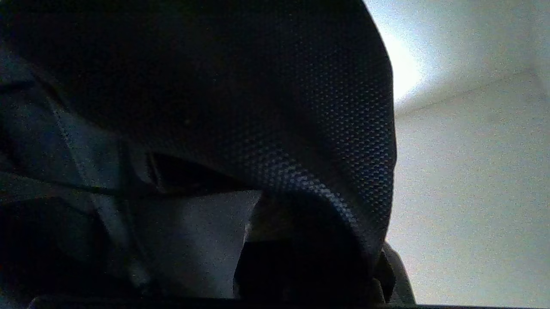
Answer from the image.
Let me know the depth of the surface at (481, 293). Approx. 49.6 centimetres
